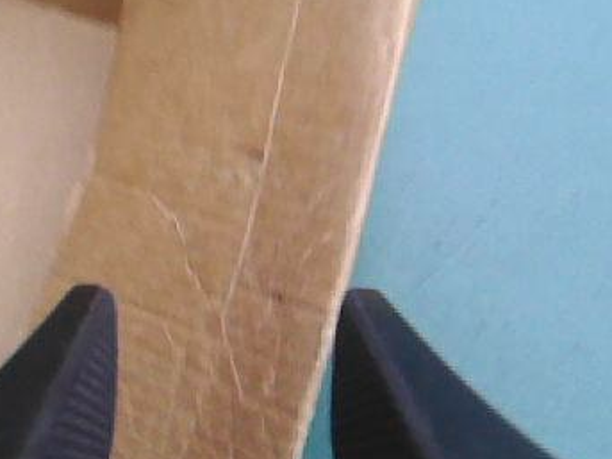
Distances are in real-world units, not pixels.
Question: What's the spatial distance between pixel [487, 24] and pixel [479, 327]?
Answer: 9.9 cm

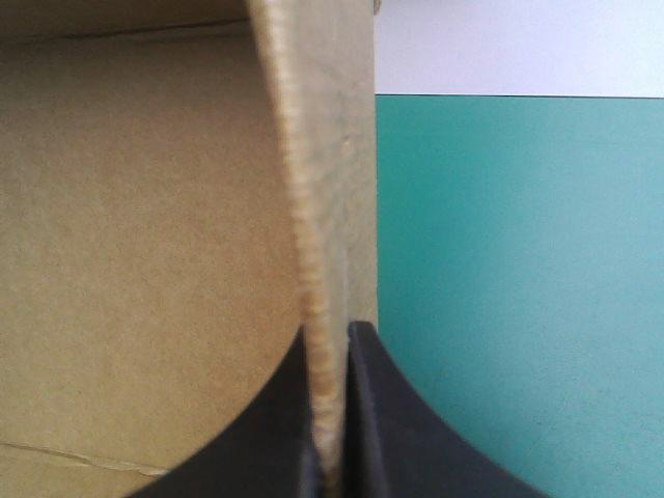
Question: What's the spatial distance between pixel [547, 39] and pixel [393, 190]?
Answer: 23.3 cm

